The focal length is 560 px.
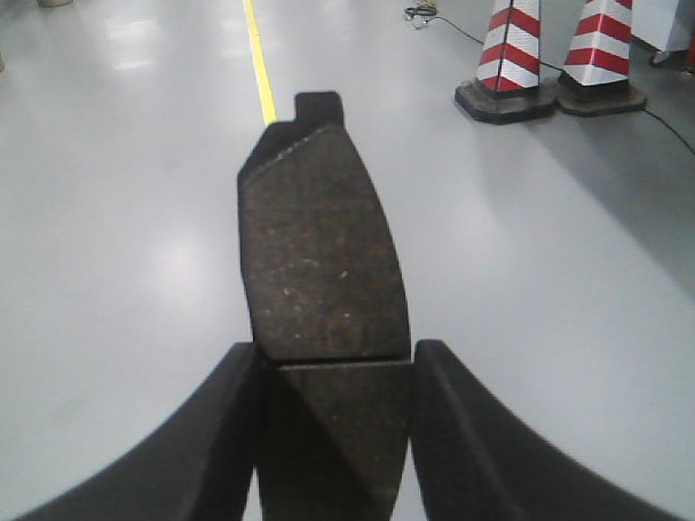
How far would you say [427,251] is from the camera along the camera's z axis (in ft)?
5.501

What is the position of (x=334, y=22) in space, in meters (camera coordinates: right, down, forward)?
(-0.075, -1.414, 3.326)

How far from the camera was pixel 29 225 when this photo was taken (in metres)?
1.863

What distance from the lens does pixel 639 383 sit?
1298 millimetres

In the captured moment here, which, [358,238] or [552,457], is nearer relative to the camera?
[552,457]

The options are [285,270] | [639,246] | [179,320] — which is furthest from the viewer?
[639,246]

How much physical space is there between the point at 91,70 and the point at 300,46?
43.19 inches

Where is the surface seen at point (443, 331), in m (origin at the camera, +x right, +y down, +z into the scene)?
(0.241, 0.179, 1.436)

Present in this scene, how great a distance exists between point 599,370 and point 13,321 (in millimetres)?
1487

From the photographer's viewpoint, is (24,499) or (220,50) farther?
(220,50)

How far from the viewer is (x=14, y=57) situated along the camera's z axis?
3122 millimetres

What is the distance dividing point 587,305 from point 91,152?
1.865 meters

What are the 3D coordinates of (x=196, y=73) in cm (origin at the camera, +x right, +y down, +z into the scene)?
(-75.3, -93.0, 279.1)

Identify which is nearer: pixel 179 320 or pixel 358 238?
pixel 358 238

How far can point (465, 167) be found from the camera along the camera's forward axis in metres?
2.024

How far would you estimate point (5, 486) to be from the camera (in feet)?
3.853

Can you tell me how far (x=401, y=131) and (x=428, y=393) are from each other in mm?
2225

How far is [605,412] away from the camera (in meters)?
1.244

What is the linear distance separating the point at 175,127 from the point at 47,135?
1.767 feet

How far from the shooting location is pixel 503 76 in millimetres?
2234

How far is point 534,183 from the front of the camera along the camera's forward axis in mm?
1924

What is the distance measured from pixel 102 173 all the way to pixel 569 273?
5.393ft

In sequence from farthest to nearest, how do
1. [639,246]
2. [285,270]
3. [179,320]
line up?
[639,246]
[179,320]
[285,270]
